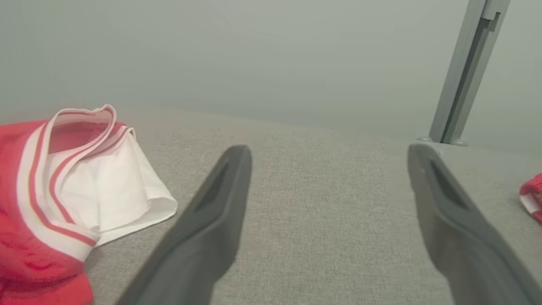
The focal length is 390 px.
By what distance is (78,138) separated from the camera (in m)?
0.359

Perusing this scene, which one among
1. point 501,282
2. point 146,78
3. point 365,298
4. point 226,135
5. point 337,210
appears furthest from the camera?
point 146,78

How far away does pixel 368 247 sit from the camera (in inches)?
11.34

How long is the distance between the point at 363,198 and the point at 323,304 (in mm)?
114

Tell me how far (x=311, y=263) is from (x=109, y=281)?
0.121 meters

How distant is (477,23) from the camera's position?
0.632 metres

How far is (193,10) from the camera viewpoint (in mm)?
679

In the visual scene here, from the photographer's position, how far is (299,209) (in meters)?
0.320

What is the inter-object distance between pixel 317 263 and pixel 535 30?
24.56 inches

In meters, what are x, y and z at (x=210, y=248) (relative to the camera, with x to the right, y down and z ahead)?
(-0.011, 0.018, 0.082)

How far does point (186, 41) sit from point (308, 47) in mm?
213

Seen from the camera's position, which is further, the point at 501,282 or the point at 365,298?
the point at 365,298

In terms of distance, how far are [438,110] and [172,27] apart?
50.7cm

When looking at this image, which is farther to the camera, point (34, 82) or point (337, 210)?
point (34, 82)

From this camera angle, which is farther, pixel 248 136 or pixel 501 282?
pixel 248 136

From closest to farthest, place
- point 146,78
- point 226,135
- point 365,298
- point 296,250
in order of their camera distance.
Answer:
point 365,298 → point 296,250 → point 226,135 → point 146,78

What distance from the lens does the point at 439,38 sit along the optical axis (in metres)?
0.650

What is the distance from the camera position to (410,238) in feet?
0.975

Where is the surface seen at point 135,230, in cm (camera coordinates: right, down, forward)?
(-8.9, 5.1, 29.2)

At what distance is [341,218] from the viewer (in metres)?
0.314

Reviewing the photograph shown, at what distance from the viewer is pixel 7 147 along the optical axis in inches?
11.77

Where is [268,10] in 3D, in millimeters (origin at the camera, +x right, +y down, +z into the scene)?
(-5, -241, 663)

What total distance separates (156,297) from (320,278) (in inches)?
8.17
